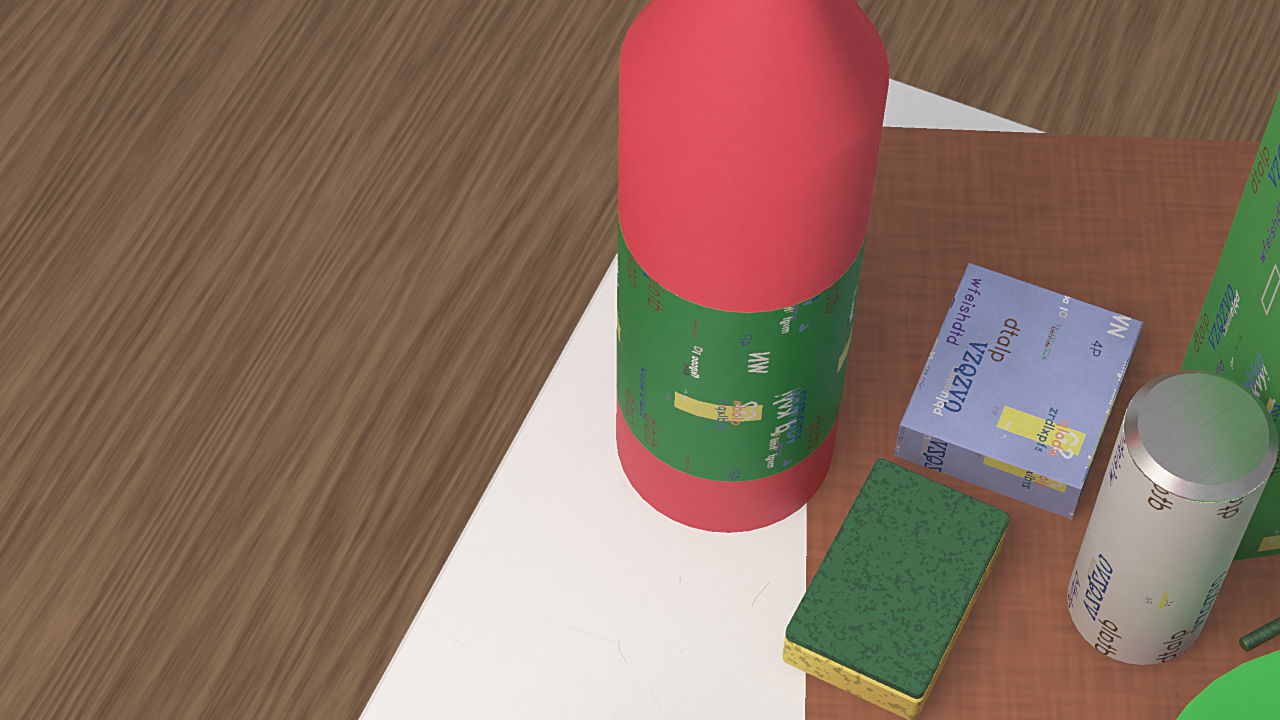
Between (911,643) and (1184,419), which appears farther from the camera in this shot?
(911,643)

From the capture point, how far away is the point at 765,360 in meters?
0.888

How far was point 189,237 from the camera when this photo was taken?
2018 millimetres

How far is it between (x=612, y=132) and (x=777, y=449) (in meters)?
1.162

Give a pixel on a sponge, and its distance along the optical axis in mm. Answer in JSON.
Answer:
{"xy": [895, 588], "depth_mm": 950}

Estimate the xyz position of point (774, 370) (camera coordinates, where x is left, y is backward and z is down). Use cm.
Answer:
(-4.8, -89.5, 0.4)

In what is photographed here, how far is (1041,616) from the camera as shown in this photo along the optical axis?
973 millimetres

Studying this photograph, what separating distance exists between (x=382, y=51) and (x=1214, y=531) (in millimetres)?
1360

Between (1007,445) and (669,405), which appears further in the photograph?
(1007,445)

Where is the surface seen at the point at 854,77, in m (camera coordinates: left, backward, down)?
(-0.068, -0.797, -0.089)

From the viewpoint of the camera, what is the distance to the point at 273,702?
1.798 m

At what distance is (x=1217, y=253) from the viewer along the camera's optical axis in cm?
106.8

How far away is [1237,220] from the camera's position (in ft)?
2.946

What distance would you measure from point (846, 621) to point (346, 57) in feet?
4.177

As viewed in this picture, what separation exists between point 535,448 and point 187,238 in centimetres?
106.4

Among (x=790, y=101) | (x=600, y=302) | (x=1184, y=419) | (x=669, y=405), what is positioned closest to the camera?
(x=790, y=101)

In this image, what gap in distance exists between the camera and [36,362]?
1952mm

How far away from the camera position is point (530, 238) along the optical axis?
2022 millimetres
